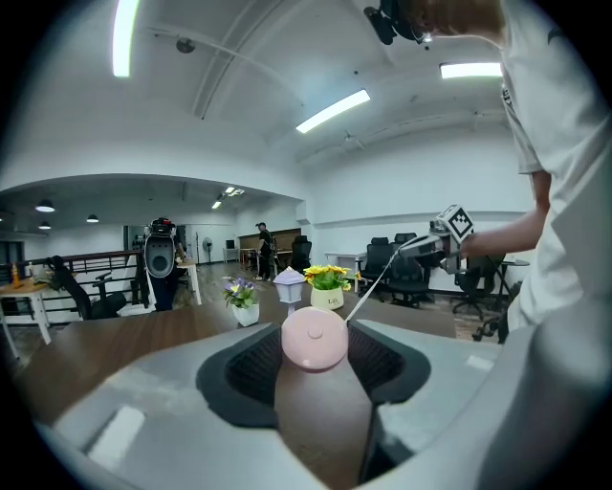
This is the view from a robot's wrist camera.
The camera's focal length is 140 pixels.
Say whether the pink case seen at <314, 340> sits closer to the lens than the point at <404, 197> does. Yes
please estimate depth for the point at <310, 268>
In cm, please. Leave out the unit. 53.0
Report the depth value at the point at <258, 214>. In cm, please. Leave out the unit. 506.5
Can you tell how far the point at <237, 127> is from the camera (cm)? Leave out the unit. 227.5
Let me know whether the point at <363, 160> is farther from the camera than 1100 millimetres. Yes
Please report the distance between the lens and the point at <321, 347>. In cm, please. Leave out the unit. 8.2
